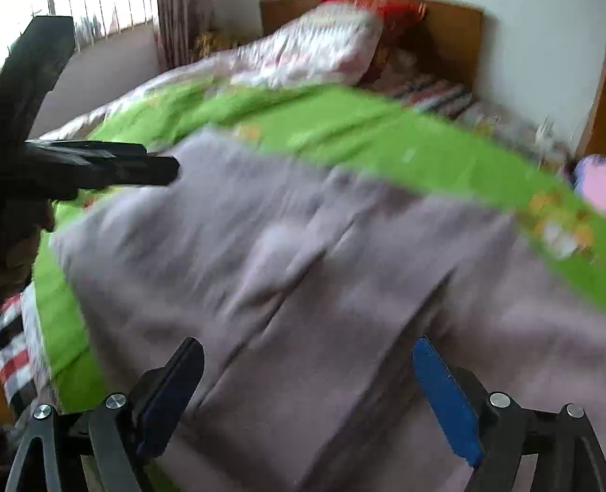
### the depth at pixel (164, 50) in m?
1.617 m

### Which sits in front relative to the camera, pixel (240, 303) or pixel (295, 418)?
pixel (295, 418)

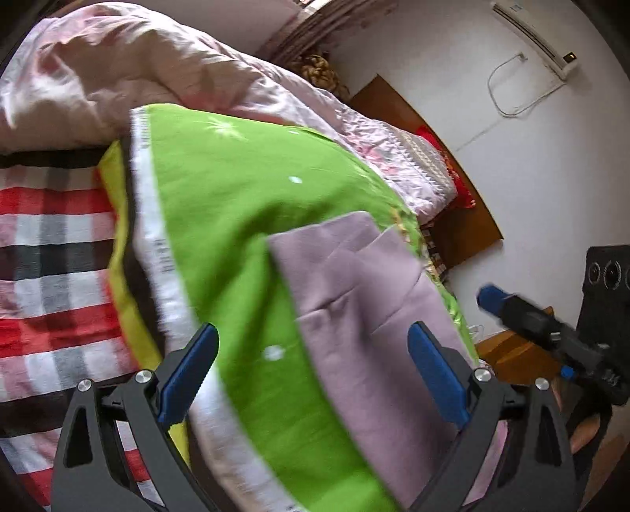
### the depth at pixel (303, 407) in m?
0.136 m

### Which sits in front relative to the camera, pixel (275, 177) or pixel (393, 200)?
pixel (275, 177)

